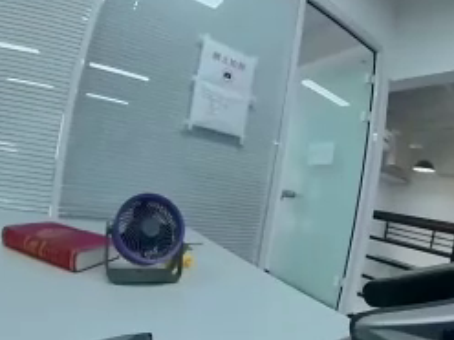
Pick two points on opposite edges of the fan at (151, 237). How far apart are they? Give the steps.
Real span ≈ 15.9 cm
Edges: (108, 237), (183, 237)
Span in pixels = 183 - 108 = 75 px
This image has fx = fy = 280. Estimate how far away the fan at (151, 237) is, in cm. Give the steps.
Distance = focal length * real span / span in pixels = 280 * 15.9 / 75 = 59.4 cm
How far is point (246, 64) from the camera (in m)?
1.454
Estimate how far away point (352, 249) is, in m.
2.230
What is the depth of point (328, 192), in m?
2.372
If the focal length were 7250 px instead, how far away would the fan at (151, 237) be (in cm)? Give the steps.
Distance = focal length * real span / span in pixels = 7250 * 15.9 / 75 = 1537.0 cm
